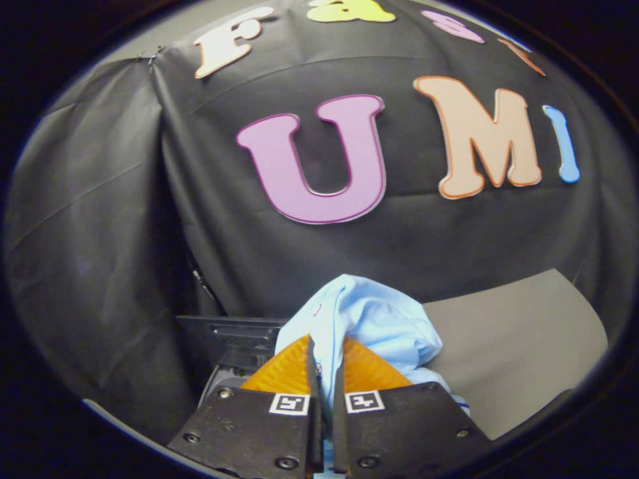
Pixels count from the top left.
**Question:** Could you tell me how far apart the surface at (430, 175) and the surface at (144, 255) really are?
**Answer:** 61.5 cm

**Question:** If you measured from the camera, would the surface at (294, 114) or the surface at (453, 240) be closer?
**Answer:** the surface at (294, 114)

**Question:** What is the depth value of the surface at (430, 175)?
**Answer:** 36.4 cm

**Question:** I'd like the distance from the camera to the surface at (144, 255).
**Answer:** 35.5 cm

